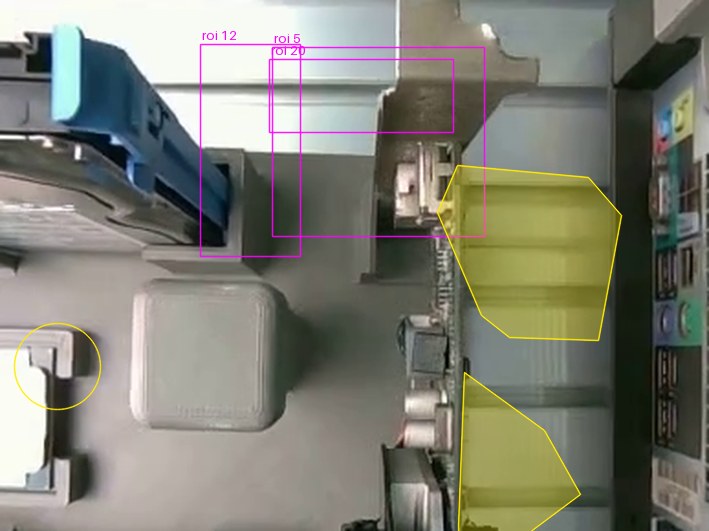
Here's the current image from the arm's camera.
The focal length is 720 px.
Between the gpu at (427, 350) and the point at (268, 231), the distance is 0.136 metres.
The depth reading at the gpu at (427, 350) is 0.149 metres.
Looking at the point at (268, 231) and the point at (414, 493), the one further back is the point at (268, 231).
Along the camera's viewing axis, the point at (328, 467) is 0.270 metres out.
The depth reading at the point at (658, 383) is 0.254 metres.
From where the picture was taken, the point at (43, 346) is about 0.265 metres away.
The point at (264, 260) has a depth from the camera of 0.273 metres.
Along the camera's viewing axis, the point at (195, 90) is 0.293 metres out.
